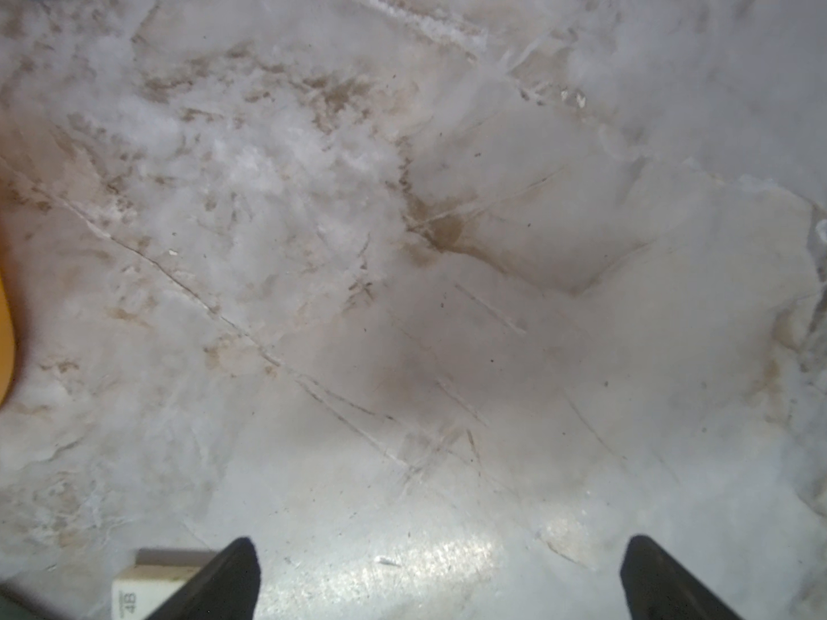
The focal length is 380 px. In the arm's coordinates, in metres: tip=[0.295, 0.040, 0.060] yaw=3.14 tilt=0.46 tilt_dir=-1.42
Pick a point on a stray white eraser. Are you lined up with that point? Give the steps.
Stray white eraser: at (145, 584)
Spot straight below the gripper: (455, 485)
Error right in the picture: about -0.114 m
Error up in the picture: about -0.034 m
Picture right, in the arm's axes = (cos(yaw), sin(yaw)) = (cos(3.14), sin(3.14)) = (-1.000, 0.002)
Picture up, in the arm's axes = (-sin(yaw), cos(yaw)) = (-0.002, -1.000)
Move = error right * picture right + error up * picture up = -0.114 * (-1.000, 0.002) + (-0.034) * (-0.002, -1.000) = (0.114, 0.034) m
Goal = tip + move = (0.295, 0.040) + (0.114, 0.034) = (0.409, 0.074) m
Length of the move = sqrt(0.114^2 + 0.034^2) = 0.119 m
Lined up (within 0.02 m)? 0.119 >= 0.02, so no
